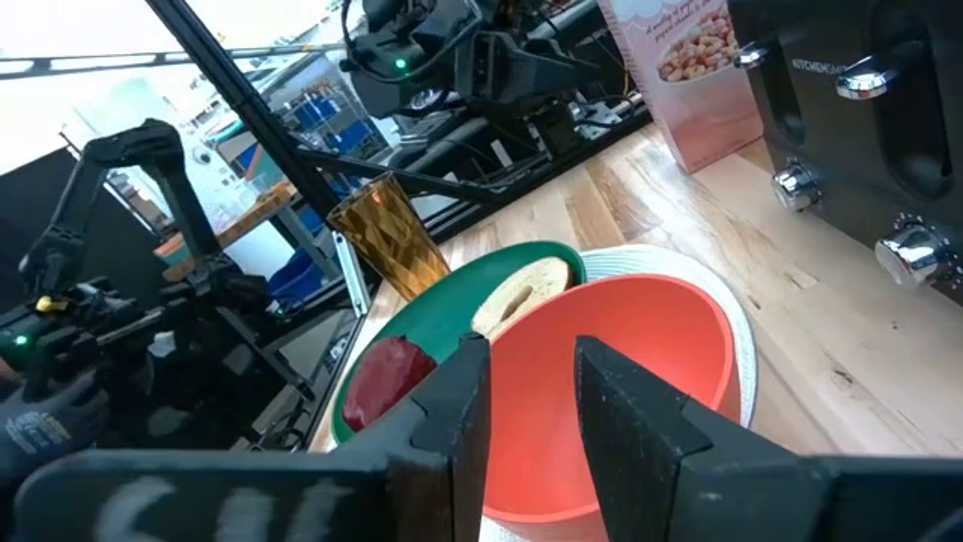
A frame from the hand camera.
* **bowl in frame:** true
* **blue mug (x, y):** can't see any blue mug
